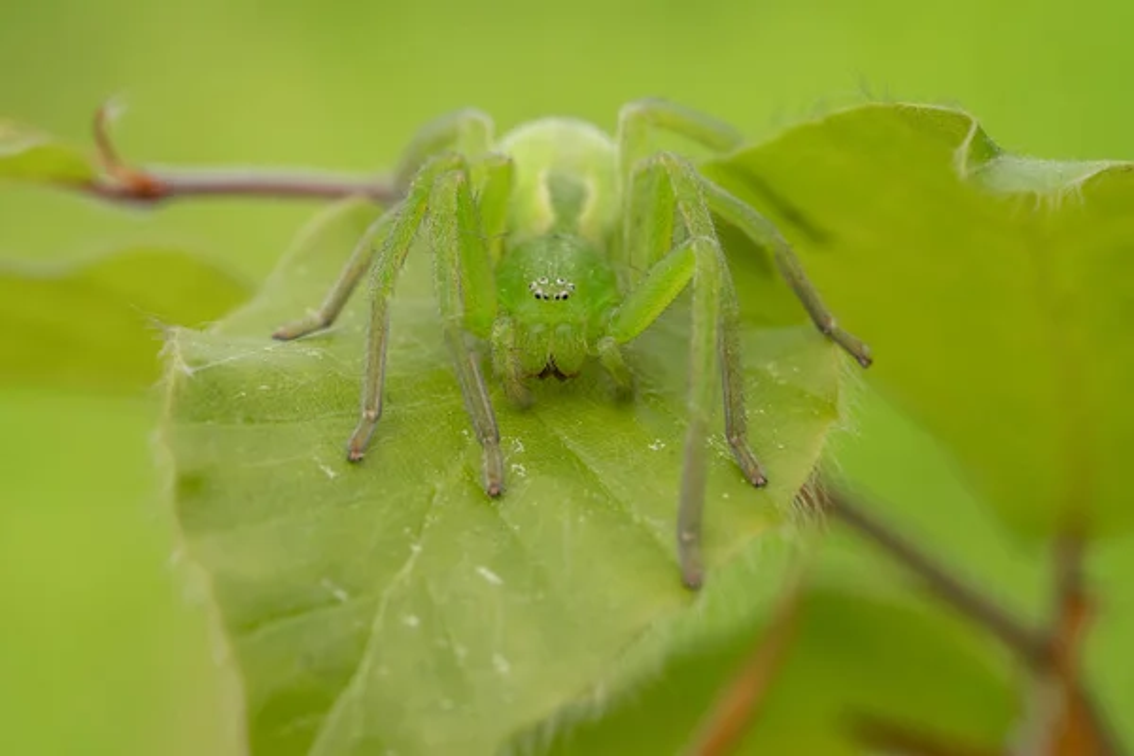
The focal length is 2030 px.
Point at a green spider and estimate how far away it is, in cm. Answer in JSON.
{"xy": [569, 271], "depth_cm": 10.4}
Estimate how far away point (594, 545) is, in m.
0.08
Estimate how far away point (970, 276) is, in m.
0.10
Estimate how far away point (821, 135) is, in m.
0.09
